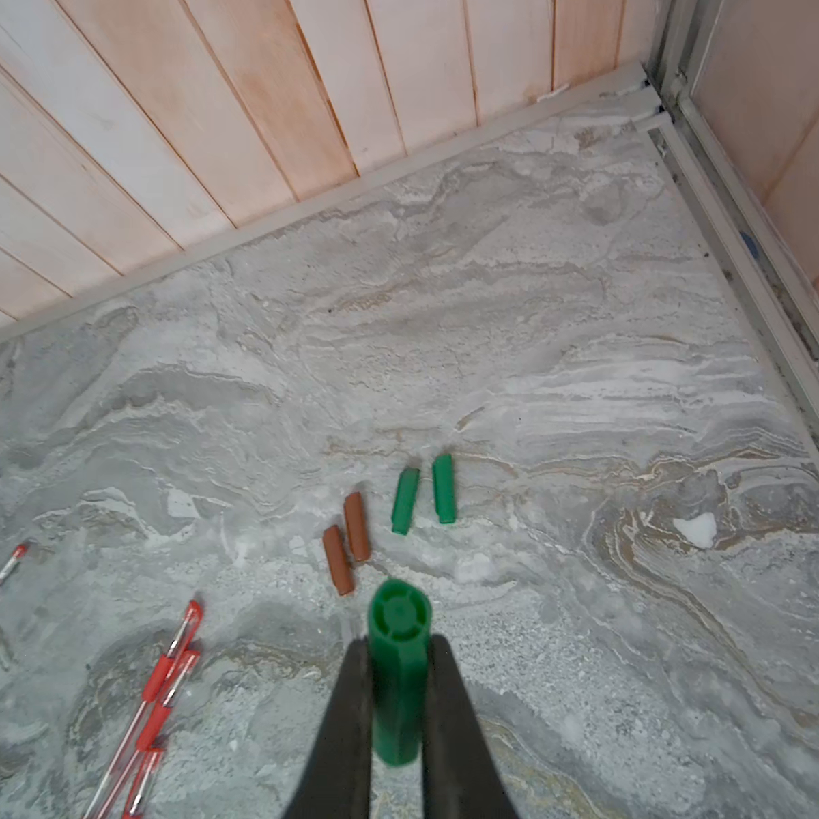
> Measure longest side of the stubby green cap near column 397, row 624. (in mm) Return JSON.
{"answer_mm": 36}
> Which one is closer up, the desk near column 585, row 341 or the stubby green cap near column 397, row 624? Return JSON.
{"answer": "stubby green cap"}
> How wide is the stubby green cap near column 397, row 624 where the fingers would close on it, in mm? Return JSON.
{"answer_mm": 10}
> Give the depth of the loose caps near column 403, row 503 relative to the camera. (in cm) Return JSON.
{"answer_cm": 30.5}
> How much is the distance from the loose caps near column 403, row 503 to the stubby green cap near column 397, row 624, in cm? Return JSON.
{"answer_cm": 22.2}
